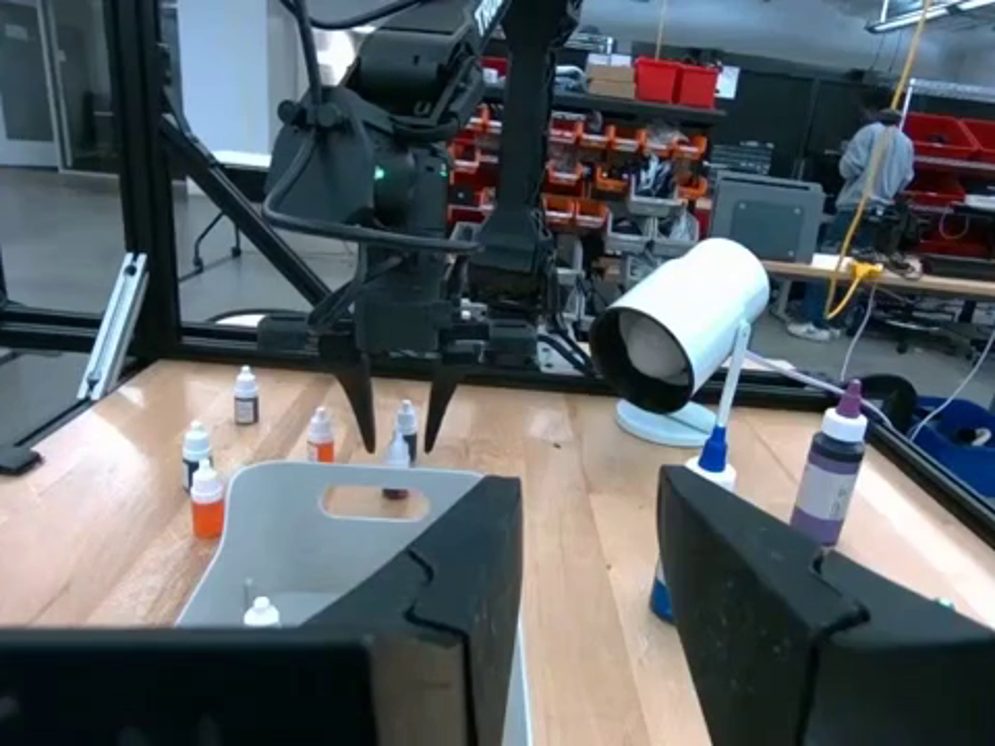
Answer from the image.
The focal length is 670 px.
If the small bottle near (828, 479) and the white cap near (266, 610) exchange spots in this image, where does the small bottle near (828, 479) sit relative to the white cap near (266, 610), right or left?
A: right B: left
B: left
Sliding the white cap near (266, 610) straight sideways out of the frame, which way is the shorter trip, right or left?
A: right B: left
B: left
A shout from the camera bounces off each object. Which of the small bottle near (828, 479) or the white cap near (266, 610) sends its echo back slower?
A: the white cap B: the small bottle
B: the small bottle
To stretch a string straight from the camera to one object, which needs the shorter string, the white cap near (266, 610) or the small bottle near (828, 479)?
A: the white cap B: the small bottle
A: the white cap
